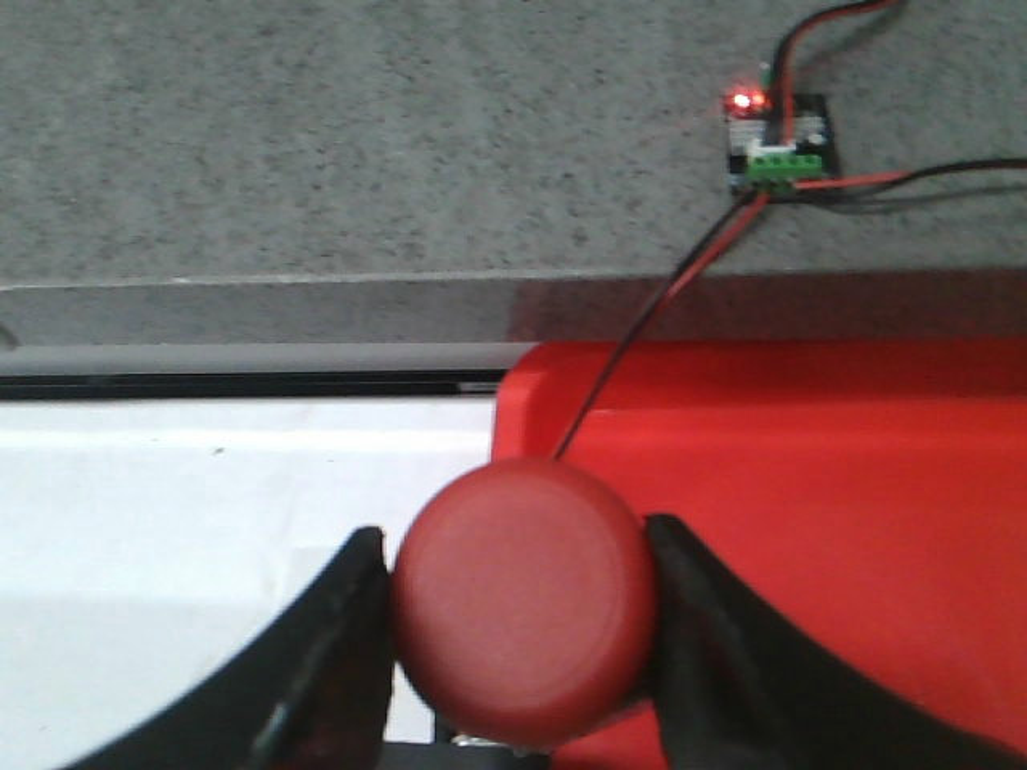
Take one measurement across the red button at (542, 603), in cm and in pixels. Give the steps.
Physical size ≈ 3.3 cm
Edges: (393, 603), (655, 603)
Apparent size = 655 - 393 = 262 px
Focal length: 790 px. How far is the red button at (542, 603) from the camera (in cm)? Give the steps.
Distance = focal length * physical size / apparent size = 790 * 3.3 / 262 = 10.0 cm
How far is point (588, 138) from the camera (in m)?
0.288
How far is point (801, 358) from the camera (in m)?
0.294
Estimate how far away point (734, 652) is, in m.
0.078
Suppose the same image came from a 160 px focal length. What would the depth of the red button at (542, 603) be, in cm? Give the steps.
Distance = focal length * physical size / apparent size = 160 * 3.3 / 262 = 2.0 cm
